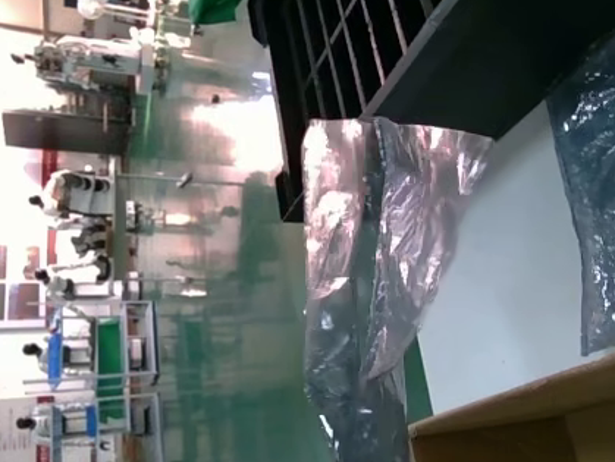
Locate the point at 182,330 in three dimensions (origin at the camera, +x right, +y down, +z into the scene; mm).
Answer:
(-1232, 994, 5692)

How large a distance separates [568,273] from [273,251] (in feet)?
10.29

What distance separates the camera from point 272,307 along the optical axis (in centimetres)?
355.9

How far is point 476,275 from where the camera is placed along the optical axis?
0.58 meters

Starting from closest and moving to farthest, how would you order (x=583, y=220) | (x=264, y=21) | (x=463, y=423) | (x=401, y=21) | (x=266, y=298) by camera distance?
1. (x=463, y=423)
2. (x=583, y=220)
3. (x=401, y=21)
4. (x=264, y=21)
5. (x=266, y=298)

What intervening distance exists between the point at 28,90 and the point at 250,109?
478.1cm

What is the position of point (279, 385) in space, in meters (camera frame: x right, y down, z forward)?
(-0.165, 0.925, 3.406)

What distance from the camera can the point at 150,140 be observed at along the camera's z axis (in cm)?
661.9

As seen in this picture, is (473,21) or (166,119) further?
(166,119)

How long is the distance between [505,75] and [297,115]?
10.70 inches

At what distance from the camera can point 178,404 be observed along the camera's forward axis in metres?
5.69

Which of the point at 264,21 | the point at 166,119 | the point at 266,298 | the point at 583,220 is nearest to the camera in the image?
the point at 583,220

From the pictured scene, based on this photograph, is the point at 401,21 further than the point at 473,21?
Yes

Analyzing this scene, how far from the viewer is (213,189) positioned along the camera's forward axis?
474.9 cm

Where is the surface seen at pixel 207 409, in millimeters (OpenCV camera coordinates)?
(-835, 1503, 4756)

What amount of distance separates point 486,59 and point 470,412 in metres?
0.27

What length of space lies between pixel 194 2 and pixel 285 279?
1864mm

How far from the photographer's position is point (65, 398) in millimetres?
6139

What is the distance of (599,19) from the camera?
434mm

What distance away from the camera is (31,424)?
607.7cm

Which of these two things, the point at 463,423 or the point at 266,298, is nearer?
the point at 463,423

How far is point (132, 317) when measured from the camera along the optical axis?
21.495 feet

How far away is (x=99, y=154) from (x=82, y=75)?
176.4 cm
